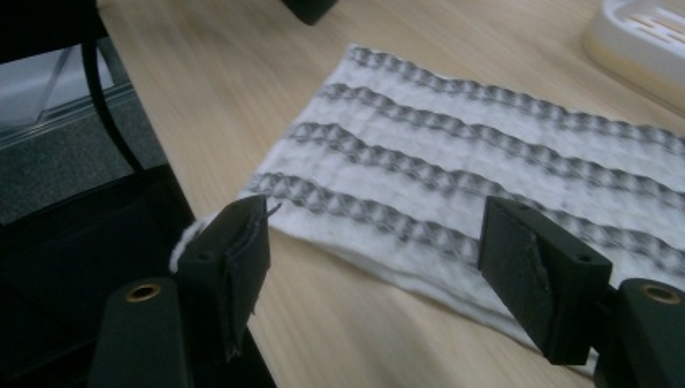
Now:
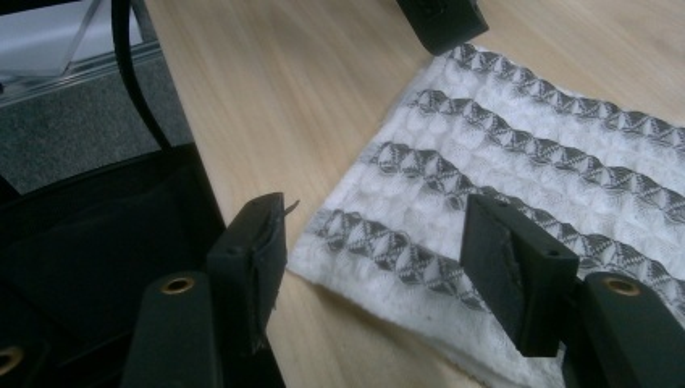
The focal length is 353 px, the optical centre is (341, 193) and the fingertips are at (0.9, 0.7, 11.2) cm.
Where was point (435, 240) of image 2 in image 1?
[338, 184]
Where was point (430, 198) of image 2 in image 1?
[332, 156]
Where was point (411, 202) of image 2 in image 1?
[317, 160]
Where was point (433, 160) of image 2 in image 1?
[334, 130]
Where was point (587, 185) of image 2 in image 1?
[451, 138]
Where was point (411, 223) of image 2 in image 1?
[318, 174]
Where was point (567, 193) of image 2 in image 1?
[437, 145]
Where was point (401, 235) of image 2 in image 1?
[311, 182]
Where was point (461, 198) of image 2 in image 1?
[359, 156]
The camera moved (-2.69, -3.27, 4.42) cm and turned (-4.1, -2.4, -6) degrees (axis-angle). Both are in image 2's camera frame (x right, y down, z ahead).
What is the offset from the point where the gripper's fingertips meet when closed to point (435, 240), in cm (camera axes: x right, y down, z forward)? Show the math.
In image 1: (338, 184)
Lens distortion: small
With the camera's turn undone = (338, 184) rotated by (4.1, 2.4, 6) degrees = (355, 159)
Parallax in y = 159 - 240 = -81 px
Pixels from centre = 159 - 193 = -34 px
Depth = (focal length × move down - pixels from centre × move ahead) / parallax = (353 × (-3.27) - (-34) × 4.42) / (-81) = (-1154.31 - (-150.28)) / (-81) = -1004.03 / (-81) = 12.4 cm
Right of the camera = (x - centre x) × depth / focal length = (435 - 341) × 12.4 / 353 = 3.3 cm
Down from the camera = (y - centre y) × depth / focal length = (240 - 193) × 12.4 / 353 = 1.7 cm
Offset = (right, down, depth) - fingertips = (3.3, 1.7, 12.4) - (0.9, 0.7, 11.2) = (2.4, 1.0, 1.2) cm
Between the fingers? maybe
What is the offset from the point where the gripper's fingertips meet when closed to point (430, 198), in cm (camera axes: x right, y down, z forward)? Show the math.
In image 1: (332, 156)
Lens distortion: small
With the camera's turn undone = (332, 156) rotated by (4.1, 2.4, 6) degrees = (352, 130)
Parallax in x = 352 - 430 = -78 px
Pixels from centre = 352 - 341 = 11 px
Depth = (focal length × move right - pixels from centre × move ahead) / parallax = (353 × (-2.69) - 11 × 4.42) / (-78) = (-949.57 - 48.62) / (-78) = -998.19 / (-78) = 12.8 cm
Right of the camera = (x - centre x) × depth / focal length = (430 - 341) × 12.8 / 353 = 3.2 cm
Down from the camera = (y - centre y) × depth / focal length = (198 - 193) × 12.8 / 353 = 0.2 cm
Offset = (right, down, depth) - fingertips = (3.2, 0.2, 12.8) - (0.9, 0.7, 11.2) = (2.3, -0.5, 1.6) cm
Between the fingers? no
